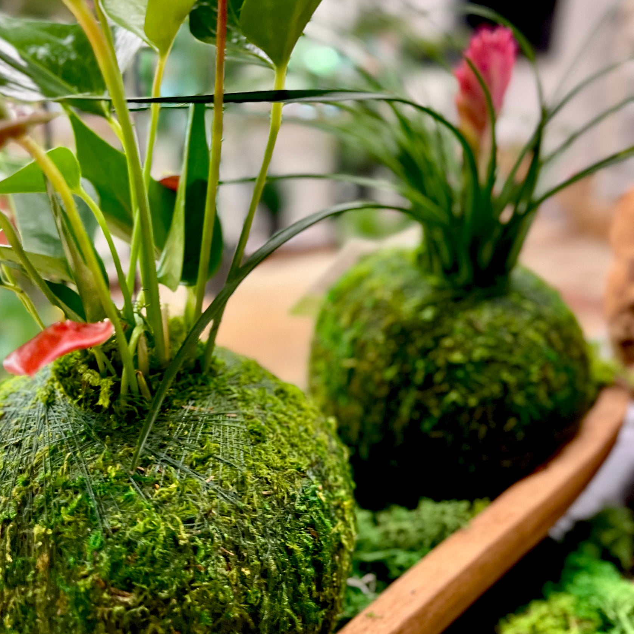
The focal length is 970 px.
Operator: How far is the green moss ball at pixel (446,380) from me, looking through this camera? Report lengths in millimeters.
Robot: 388 mm
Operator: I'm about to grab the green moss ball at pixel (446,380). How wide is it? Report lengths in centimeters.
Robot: 11.6 cm
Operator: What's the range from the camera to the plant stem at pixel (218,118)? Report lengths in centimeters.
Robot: 26.6 cm
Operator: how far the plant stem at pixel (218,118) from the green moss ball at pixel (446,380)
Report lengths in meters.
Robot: 0.174 m
